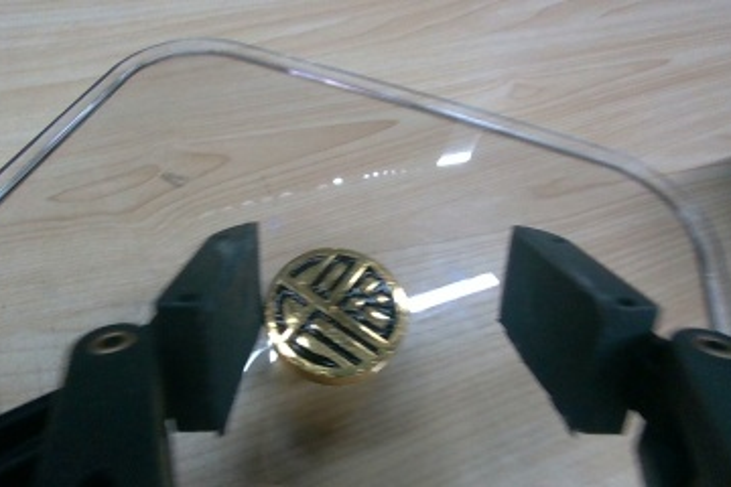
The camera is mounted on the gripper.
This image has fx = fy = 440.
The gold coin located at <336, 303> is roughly 3 centimeters across.
